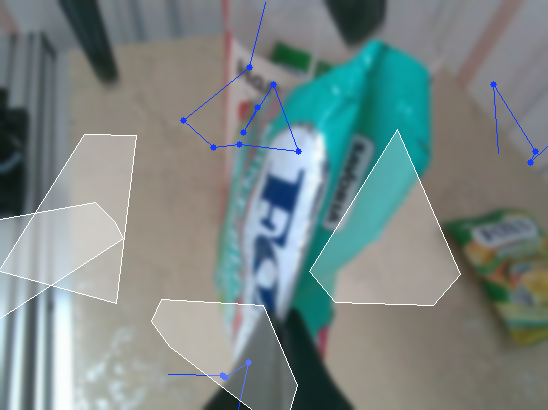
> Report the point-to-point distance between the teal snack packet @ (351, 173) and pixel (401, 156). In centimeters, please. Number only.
1.2
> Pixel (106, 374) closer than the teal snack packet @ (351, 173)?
No
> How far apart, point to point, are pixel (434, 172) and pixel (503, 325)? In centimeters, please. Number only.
23.7
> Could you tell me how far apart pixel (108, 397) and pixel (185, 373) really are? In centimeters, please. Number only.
7.9
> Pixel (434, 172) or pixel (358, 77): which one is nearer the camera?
pixel (358, 77)
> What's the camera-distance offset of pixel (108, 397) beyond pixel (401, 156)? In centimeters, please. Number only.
27.6
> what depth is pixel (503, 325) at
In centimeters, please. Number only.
42.7
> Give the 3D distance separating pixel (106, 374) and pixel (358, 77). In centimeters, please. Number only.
40.7
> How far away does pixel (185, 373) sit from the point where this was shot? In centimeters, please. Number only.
37.4
